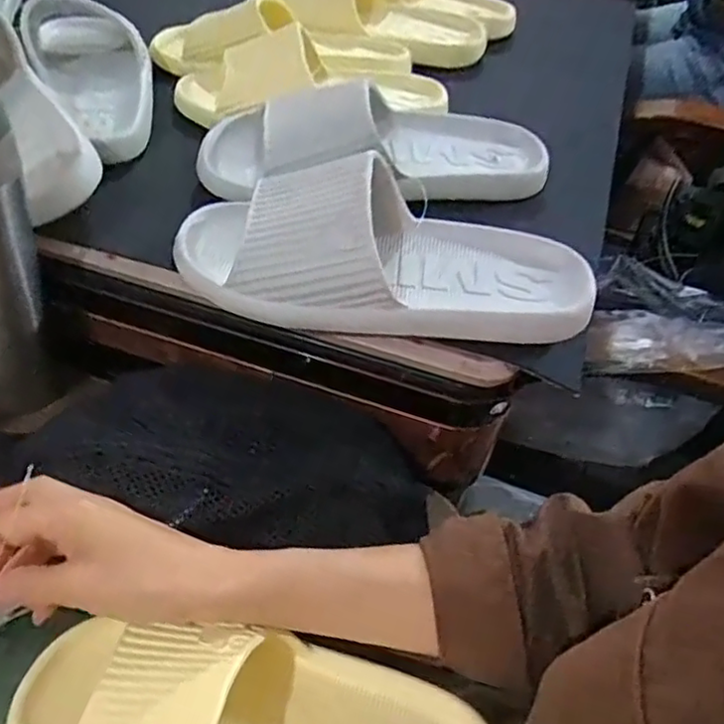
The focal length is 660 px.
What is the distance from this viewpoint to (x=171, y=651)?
0.32 metres

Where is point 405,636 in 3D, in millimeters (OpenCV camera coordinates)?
(23, 147, 350)

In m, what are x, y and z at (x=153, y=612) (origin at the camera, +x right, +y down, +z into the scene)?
(-0.102, 0.122, 0.310)

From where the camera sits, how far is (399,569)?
352 mm

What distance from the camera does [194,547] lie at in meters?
0.33

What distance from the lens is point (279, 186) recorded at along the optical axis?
0.44 meters

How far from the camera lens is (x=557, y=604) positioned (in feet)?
1.11

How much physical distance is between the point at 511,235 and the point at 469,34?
1.236 feet

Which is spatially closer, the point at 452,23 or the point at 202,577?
the point at 202,577

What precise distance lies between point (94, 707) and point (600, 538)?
0.27m

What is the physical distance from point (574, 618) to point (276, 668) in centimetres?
15.9

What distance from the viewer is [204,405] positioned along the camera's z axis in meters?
0.50

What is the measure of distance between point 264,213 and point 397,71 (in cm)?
29.2

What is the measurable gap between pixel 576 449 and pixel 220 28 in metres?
0.61

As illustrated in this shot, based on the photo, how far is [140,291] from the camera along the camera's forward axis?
18.42 inches

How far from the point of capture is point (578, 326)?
0.43 meters

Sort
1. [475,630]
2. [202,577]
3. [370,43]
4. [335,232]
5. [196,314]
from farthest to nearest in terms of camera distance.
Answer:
1. [370,43]
2. [196,314]
3. [335,232]
4. [475,630]
5. [202,577]

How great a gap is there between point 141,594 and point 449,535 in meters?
0.17

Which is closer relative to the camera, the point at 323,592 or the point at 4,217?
the point at 323,592

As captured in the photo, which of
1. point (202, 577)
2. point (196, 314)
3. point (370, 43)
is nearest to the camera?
point (202, 577)

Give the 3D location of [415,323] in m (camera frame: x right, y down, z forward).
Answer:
(0.032, -0.023, 0.419)

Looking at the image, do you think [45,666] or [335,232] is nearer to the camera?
[45,666]

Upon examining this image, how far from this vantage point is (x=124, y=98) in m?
0.58
